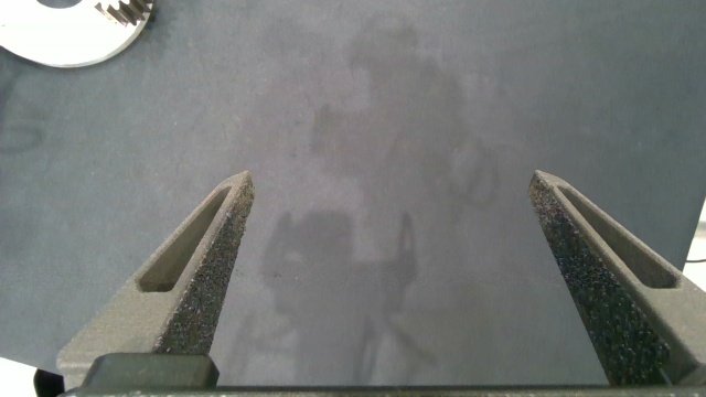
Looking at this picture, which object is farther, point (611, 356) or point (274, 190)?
point (274, 190)

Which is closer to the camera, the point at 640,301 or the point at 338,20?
the point at 640,301

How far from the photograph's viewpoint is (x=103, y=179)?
0.290m

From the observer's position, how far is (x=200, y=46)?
30.2 centimetres

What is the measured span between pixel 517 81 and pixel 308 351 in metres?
0.303

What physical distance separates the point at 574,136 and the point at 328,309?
0.894 feet

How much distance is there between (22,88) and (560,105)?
0.460 m

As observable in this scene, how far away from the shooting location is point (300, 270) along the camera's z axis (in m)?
0.301

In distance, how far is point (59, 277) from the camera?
28.4 cm

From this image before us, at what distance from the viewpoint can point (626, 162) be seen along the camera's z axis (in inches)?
13.09

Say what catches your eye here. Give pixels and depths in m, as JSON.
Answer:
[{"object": "disc", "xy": [55, 40], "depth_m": 0.284}]

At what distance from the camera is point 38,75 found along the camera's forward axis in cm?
28.9

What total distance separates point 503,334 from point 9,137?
44.2 centimetres

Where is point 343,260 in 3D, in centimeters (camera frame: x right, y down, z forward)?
(-1.2, 5.2, 30.5)

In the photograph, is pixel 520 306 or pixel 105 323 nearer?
pixel 105 323

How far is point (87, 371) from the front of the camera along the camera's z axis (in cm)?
6.2

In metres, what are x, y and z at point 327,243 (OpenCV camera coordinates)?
(-0.026, 0.037, 0.304)

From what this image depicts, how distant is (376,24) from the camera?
317 millimetres
